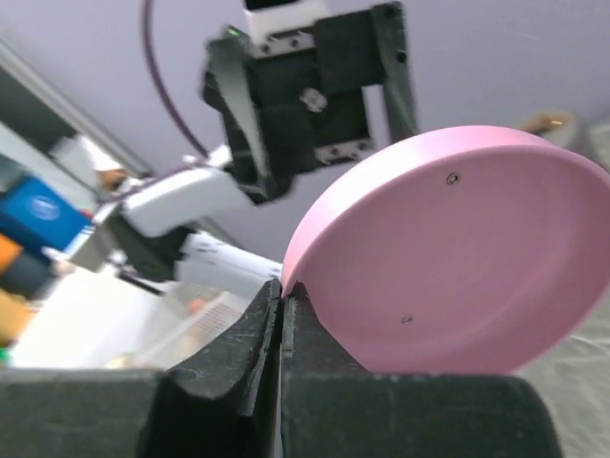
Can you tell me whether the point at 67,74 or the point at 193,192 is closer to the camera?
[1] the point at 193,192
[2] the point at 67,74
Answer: [1] the point at 193,192
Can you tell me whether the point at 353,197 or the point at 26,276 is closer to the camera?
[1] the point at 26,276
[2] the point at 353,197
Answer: [2] the point at 353,197
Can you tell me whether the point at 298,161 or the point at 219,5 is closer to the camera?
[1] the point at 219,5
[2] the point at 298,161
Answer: [2] the point at 298,161
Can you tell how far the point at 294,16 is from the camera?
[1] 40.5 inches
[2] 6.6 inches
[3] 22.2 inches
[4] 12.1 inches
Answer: [4] 12.1 inches
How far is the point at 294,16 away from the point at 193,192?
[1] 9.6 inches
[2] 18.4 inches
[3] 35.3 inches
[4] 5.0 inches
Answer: [1] 9.6 inches
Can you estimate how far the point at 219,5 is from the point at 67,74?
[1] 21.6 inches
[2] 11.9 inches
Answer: [2] 11.9 inches
